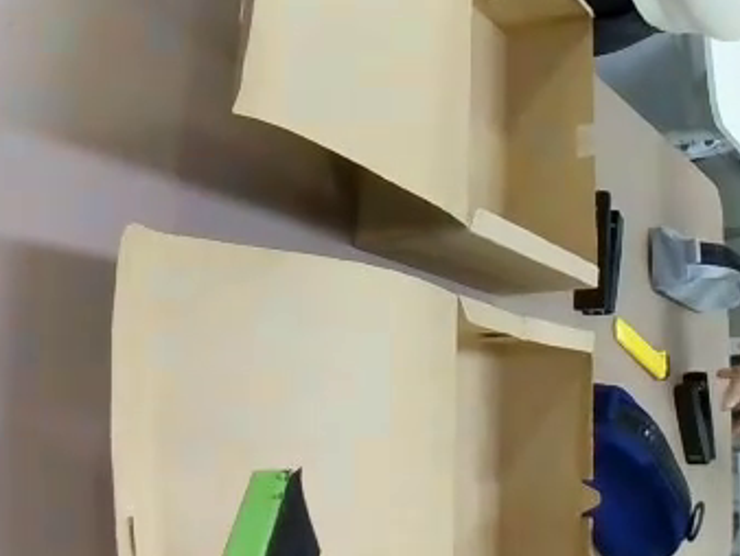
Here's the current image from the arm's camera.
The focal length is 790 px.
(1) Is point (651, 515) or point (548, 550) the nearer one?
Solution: point (548, 550)
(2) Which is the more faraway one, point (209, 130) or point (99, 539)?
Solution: point (209, 130)
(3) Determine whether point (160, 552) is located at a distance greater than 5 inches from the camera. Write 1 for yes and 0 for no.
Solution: 1
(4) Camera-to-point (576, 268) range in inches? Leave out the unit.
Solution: 21.2
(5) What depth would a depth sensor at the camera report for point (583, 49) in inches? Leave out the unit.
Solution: 24.1
